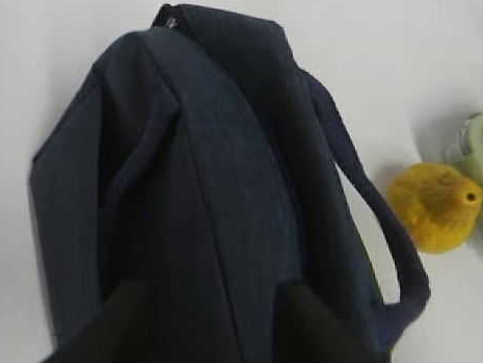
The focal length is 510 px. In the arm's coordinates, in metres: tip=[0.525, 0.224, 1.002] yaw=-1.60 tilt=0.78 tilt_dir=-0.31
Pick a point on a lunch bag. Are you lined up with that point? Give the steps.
Lunch bag: pixel (182, 164)
Spot straight below the gripper: (106, 347)
Error right in the picture ≈ 0.011 m
Error up in the picture ≈ 0.069 m
Picture right, in the arm's axes = (cos(yaw), sin(yaw)) = (cos(-1.60), sin(-1.60)) = (-0.029, -1.000)
Picture up, in the arm's axes = (-sin(yaw), cos(yaw)) = (1.000, -0.029)
Move = error right * picture right + error up * picture up = 0.011 * (-0.029, -1.000) + 0.069 * (1.000, -0.029) = (0.069, -0.013) m
Goal = tip + move = (0.525, 0.224) + (0.069, -0.013) = (0.594, 0.211) m
Length of the move = sqrt(0.069^2 + (-0.013)^2) = 0.070 m
Lined up (within 0.02 m)? 0.070 >= 0.02, so no
